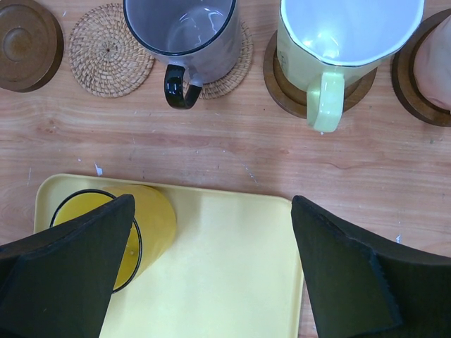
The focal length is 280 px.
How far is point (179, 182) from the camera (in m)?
0.304
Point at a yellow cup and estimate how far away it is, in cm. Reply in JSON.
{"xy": [152, 232], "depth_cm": 24.3}
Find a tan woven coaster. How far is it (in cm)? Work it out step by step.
Location: (110, 63)
Opposite edges: (83, 15), (129, 93)
Span in pixels = √((129 − 83)² + (93 − 15)²) = 91 px
Physical span ≈ 10.8 cm
Depth = focal length × physical span / span in pixels = 280 × 10.8 / 91 = 33.2 cm
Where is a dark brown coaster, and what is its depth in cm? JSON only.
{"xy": [290, 98], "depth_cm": 27.6}
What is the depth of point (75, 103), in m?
0.321
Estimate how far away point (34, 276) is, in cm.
7.2
